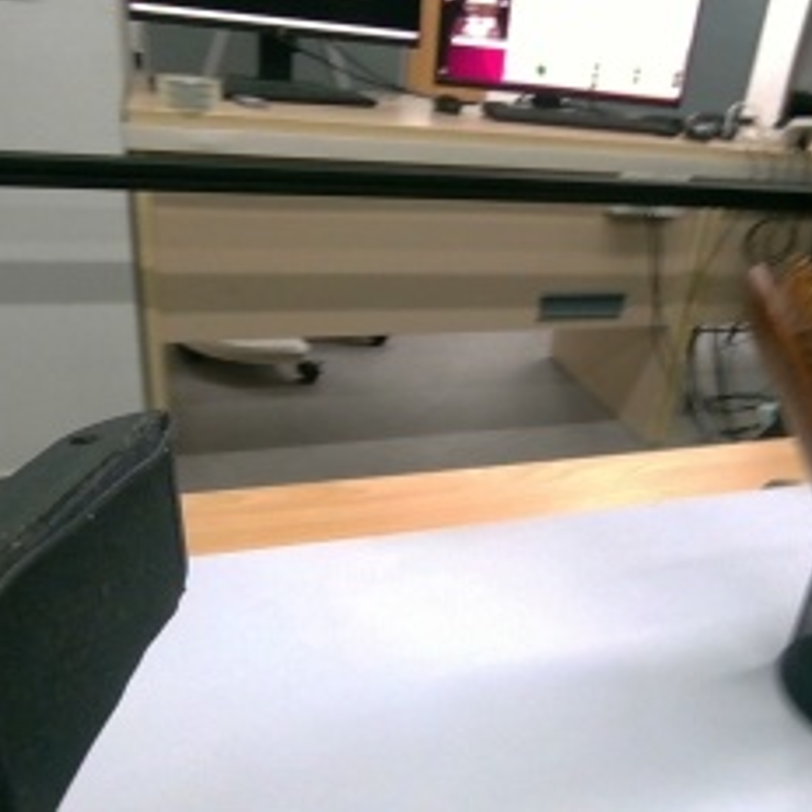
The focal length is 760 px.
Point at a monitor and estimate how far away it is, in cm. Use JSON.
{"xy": [561, 36], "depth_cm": 173.3}
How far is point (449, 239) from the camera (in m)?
1.532
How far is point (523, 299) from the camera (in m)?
1.657
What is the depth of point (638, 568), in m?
0.467
